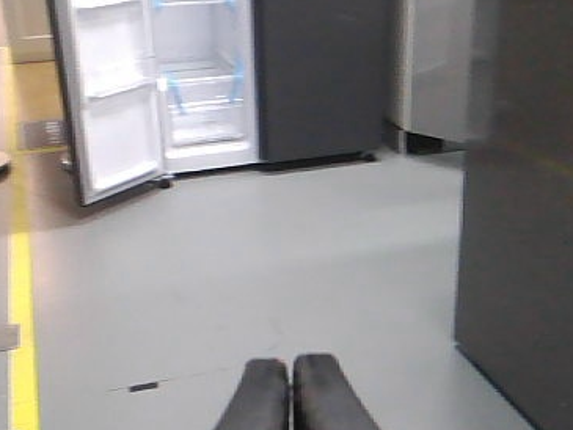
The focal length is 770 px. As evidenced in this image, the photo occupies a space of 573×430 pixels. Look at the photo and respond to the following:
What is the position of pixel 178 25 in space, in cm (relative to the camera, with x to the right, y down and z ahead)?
(-42.7, -74.6, 306.2)

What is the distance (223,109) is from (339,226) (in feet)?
2.407

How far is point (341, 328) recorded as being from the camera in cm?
184.2

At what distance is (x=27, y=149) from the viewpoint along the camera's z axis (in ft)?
10.424

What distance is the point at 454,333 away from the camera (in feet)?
5.855

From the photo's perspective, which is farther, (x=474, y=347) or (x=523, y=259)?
(x=474, y=347)

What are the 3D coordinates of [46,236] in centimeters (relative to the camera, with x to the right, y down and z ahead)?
(-73.2, 6.5, 237.3)

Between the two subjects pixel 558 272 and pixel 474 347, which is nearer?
pixel 558 272

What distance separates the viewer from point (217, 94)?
279.9 centimetres

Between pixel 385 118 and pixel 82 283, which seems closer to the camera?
pixel 82 283

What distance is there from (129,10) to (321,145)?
0.853 m

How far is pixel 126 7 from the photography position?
2414mm

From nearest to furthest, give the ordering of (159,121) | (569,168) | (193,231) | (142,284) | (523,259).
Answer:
(569,168)
(523,259)
(142,284)
(193,231)
(159,121)

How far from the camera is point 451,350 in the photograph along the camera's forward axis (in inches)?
68.67

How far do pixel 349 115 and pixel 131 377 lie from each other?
1495 mm

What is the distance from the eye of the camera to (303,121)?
2.816 m

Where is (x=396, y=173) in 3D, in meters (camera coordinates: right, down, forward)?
(0.397, -0.150, 2.799)

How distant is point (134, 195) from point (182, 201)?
0.186 m

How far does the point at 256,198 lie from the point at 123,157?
0.460 m

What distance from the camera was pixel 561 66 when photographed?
1268 mm

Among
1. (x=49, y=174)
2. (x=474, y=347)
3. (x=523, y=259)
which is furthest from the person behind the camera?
(x=49, y=174)

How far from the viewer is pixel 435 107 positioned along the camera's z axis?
2983 mm

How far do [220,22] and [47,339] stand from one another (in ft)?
5.204
